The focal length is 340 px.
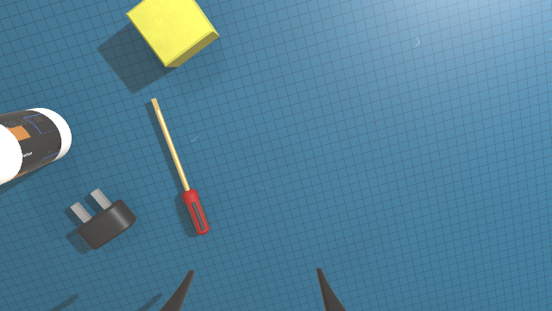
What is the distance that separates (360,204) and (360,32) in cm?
15.0

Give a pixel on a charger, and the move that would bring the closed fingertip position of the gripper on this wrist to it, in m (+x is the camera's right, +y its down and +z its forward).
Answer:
(103,221), offset (-0.132, -0.006, 0.106)

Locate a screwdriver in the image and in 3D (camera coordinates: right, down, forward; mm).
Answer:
[188, 193], at (-75, 32, 295)

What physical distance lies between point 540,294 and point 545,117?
18.2 cm

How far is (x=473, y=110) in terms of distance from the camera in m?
0.299

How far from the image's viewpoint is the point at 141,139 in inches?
11.59

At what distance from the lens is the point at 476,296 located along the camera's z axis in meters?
0.346

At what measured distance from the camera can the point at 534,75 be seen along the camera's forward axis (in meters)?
0.294

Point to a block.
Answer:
[172,28]

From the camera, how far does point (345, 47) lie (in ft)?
0.925

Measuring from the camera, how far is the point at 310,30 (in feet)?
0.911

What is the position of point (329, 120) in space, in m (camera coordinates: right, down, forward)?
(0.046, -0.030, 0.296)

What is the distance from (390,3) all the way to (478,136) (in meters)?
0.140

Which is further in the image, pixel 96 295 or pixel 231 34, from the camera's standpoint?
pixel 96 295

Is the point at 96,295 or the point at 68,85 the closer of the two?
the point at 68,85

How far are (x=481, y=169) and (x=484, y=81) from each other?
7.9cm

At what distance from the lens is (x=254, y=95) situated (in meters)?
0.289

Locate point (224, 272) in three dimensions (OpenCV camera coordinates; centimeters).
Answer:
(-4.9, 11.2, 32.9)

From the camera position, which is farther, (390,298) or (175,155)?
(390,298)

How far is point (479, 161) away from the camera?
31.1 cm
